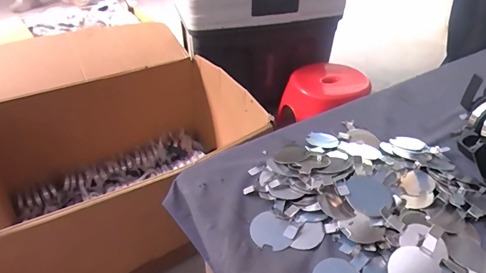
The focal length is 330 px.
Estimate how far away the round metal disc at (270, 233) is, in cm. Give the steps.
Edge pixels: (252, 240), (291, 240)
Real size ≈ 5.1 cm
Apparent size = 291 - 252 = 39 px
Distance = focal length * real size / apparent size = 330 * 5.1 / 39 = 43.2 cm
